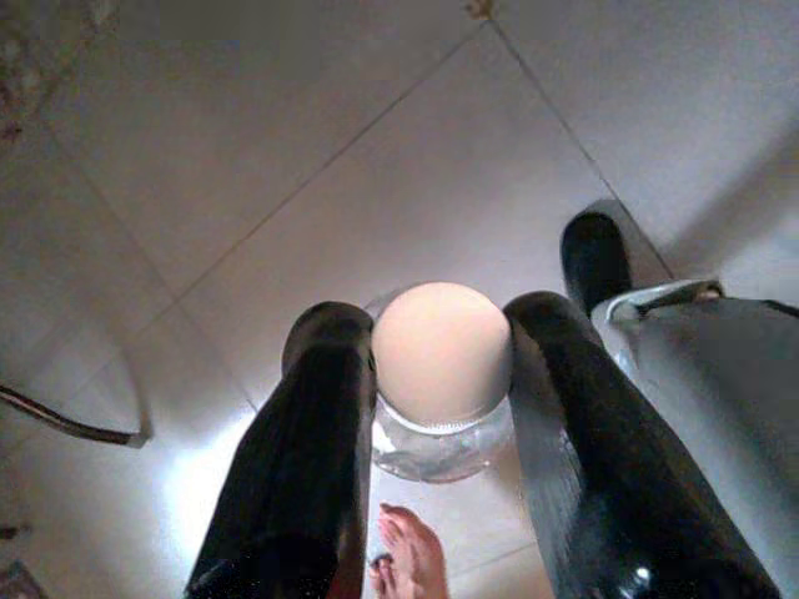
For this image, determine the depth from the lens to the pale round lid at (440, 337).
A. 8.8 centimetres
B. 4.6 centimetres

A.

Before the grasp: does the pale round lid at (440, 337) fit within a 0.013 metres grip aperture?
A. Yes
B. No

B.

